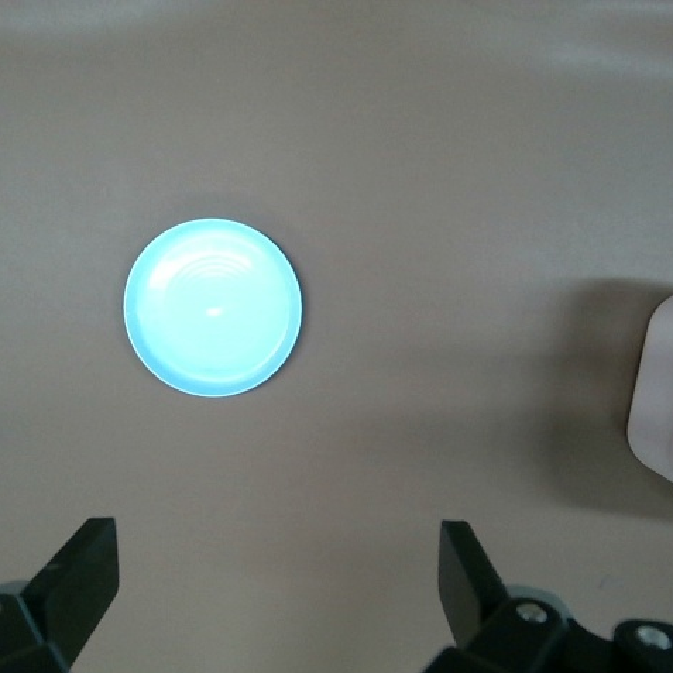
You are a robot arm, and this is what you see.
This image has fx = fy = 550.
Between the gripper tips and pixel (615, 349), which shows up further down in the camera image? The gripper tips
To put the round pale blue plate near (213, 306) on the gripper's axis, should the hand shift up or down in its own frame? Up
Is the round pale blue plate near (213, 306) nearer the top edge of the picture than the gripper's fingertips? Yes
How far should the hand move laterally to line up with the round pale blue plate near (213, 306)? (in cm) Left by 9.5 cm
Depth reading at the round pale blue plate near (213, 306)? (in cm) 58.1 cm
